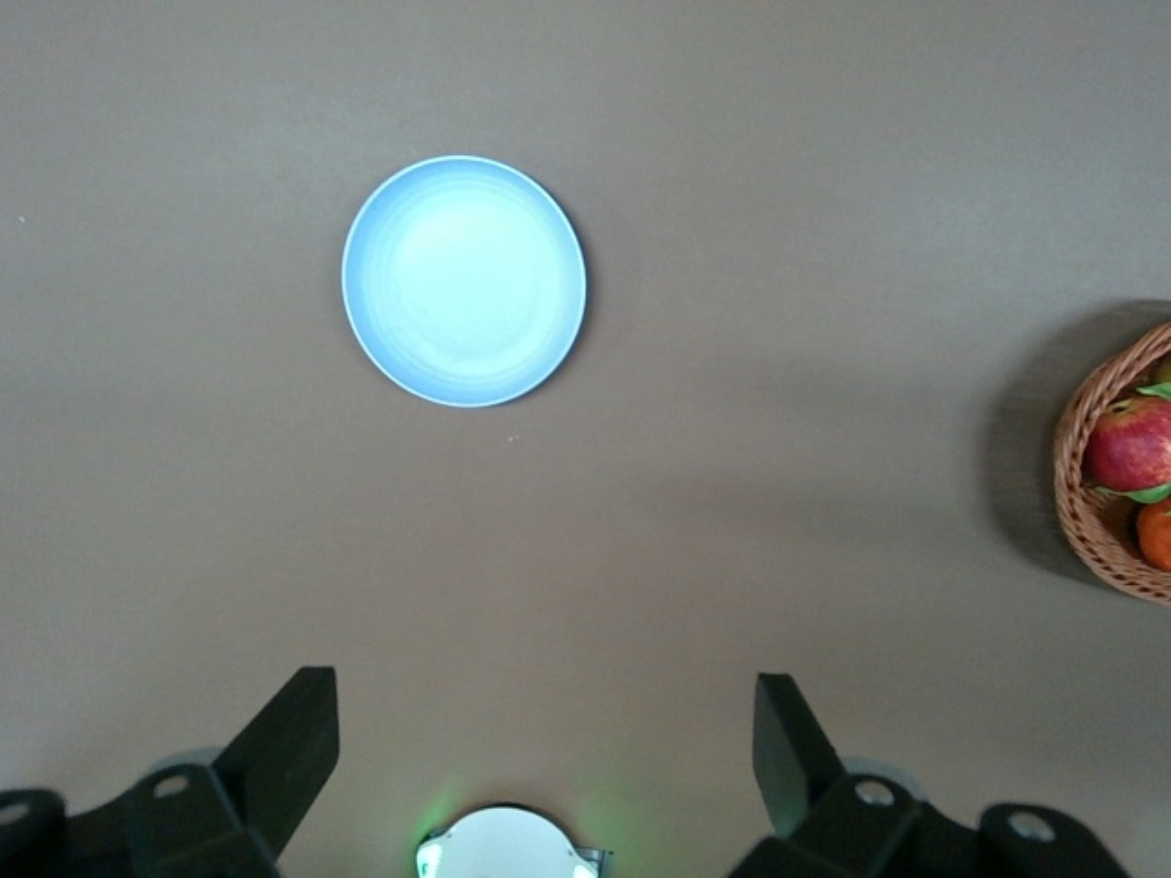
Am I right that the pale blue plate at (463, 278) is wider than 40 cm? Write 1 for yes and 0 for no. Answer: 0
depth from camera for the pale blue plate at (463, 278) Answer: 59.1 cm.
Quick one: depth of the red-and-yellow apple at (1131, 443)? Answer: 53.0 cm.
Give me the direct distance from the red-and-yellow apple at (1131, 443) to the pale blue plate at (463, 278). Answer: 53.6 cm.
